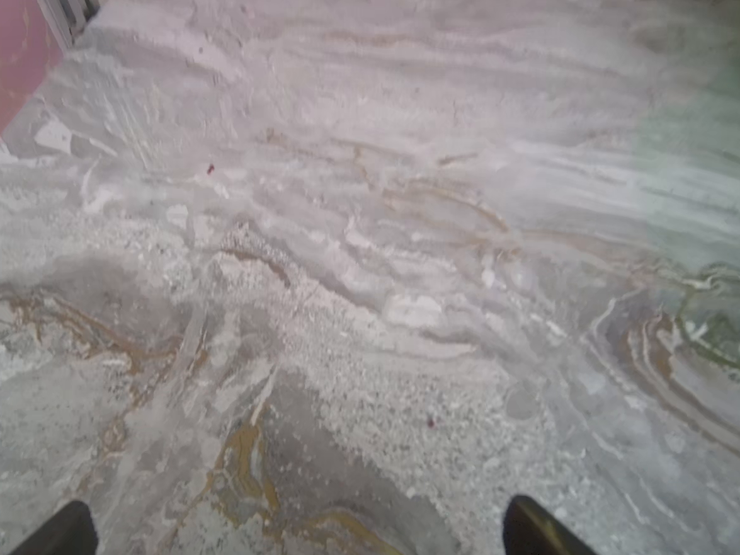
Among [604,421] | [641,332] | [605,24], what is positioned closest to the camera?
[604,421]

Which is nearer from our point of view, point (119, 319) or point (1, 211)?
point (119, 319)

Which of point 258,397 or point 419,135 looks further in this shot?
point 419,135

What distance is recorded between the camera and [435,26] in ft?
1.033

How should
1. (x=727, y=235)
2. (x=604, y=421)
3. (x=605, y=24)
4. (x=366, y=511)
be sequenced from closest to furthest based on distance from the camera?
(x=366, y=511) → (x=604, y=421) → (x=727, y=235) → (x=605, y=24)

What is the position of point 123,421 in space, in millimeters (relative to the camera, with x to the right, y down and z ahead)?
(-91, 50, 144)

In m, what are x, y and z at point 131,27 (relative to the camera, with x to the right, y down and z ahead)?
(-0.186, -0.183, 0.305)

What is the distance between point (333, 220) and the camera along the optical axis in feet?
0.674

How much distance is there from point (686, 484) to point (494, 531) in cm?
6.3

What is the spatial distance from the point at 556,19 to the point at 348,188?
8.48 inches

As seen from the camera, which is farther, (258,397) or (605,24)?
(605,24)

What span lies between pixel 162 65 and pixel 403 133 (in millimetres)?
176

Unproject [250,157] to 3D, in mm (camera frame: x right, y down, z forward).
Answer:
(-67, -63, 228)

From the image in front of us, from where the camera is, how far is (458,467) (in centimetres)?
14.7

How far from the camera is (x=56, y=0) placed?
333mm

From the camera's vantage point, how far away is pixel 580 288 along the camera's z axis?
193mm

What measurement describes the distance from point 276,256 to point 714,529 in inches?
6.69

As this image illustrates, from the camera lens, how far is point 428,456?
14.9 centimetres

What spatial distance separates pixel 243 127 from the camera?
0.242 m

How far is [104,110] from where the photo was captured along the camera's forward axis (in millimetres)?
245

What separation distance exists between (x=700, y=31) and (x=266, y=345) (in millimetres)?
342

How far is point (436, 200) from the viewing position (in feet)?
0.714

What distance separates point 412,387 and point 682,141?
0.653 ft
